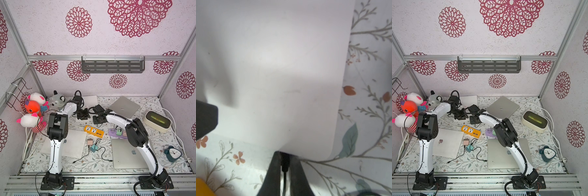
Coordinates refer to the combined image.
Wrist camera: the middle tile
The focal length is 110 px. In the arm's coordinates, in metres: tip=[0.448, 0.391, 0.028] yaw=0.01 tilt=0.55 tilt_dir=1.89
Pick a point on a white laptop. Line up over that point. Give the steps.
White laptop: pixel (265, 59)
Going straight down, the gripper lands at: (286, 157)
Offset right in the image ≈ -0.012 m
Offset up in the image ≈ 0.076 m
Image right, in the arm's axes = (cos(yaw), sin(yaw)) = (cos(0.01), sin(0.01)) = (1.000, 0.010)
Image up, in the arm's axes = (-sin(yaw), cos(yaw)) = (-0.010, 1.000)
Move = offset right · image right + offset up · image up = -0.012 · (1.000, 0.010) + 0.076 · (-0.010, 1.000) = (-0.013, 0.076) m
New position = tip + move = (0.448, 0.391) + (-0.013, 0.076) = (0.435, 0.467) m
Length of the move = √((-0.013)² + 0.076²) = 0.077 m
Already lined up (within 0.02 m)? 0.077 ≥ 0.02, so no
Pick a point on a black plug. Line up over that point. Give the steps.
Black plug: pixel (285, 162)
Going straight down, the gripper lands at: (286, 157)
Offset right in the image ≈ -0.001 m
Offset up in the image ≈ -0.003 m
Image right, in the arm's axes = (cos(yaw), sin(yaw)) = (cos(0.01), sin(0.01)) = (1.000, 0.010)
Image up, in the arm's axes = (-sin(yaw), cos(yaw)) = (-0.010, 1.000)
Move = offset right · image right + offset up · image up = -0.001 · (1.000, 0.010) + (-0.003) · (-0.010, 1.000) = (-0.001, -0.003) m
New position = tip + move = (0.448, 0.391) + (-0.001, -0.003) = (0.447, 0.388) m
Length of the move = √((-0.001)² + (-0.003)²) = 0.003 m
Already lined up (within 0.02 m)? 0.003 < 0.02, so yes
